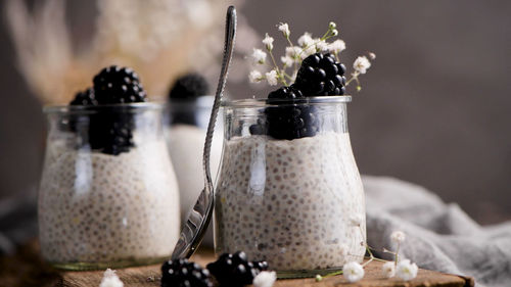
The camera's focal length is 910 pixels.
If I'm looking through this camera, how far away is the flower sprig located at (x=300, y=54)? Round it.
43 cm
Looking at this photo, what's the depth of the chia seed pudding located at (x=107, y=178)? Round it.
46 cm
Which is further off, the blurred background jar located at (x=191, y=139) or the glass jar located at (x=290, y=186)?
the blurred background jar
